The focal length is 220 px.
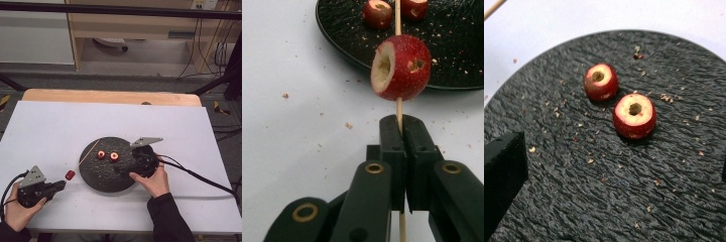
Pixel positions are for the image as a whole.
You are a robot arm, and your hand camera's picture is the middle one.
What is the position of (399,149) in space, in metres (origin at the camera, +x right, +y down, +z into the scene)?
(0.013, 0.010, 0.079)

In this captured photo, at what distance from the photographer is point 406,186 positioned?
0.274 ft

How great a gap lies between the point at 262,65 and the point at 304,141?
8.6 centimetres

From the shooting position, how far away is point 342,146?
147 millimetres

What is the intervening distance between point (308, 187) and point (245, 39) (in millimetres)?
156

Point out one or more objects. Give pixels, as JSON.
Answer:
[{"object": "thin wooden skewer", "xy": [397, 17]}]

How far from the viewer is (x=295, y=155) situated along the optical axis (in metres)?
0.14

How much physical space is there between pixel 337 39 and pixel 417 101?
0.08 meters

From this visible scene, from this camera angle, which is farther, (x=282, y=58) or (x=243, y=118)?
(x=282, y=58)

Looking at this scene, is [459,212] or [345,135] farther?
[345,135]

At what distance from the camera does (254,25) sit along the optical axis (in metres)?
0.22

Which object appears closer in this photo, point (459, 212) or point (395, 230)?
point (459, 212)

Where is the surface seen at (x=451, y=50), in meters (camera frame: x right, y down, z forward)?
(0.085, -0.068, 0.205)

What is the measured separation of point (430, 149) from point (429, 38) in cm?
17.4

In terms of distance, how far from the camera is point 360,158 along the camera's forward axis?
0.14 metres

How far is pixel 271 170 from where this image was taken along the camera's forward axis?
13.4cm

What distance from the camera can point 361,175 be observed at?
6.9cm

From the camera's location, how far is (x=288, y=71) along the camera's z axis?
0.605ft
